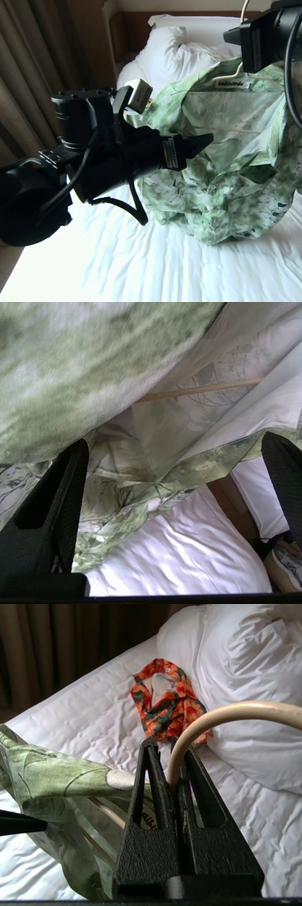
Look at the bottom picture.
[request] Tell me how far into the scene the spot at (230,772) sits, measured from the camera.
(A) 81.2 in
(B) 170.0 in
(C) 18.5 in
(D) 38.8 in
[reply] D
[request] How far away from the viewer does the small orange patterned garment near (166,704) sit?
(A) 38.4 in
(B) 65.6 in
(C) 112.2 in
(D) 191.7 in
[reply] A
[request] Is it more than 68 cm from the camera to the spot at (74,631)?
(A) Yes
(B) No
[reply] A
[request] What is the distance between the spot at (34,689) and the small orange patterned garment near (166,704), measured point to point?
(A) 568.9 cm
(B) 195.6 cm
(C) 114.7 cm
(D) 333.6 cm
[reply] C
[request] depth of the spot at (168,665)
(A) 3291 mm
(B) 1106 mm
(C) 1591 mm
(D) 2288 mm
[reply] B
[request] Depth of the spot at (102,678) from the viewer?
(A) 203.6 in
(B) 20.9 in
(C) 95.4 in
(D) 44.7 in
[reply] D
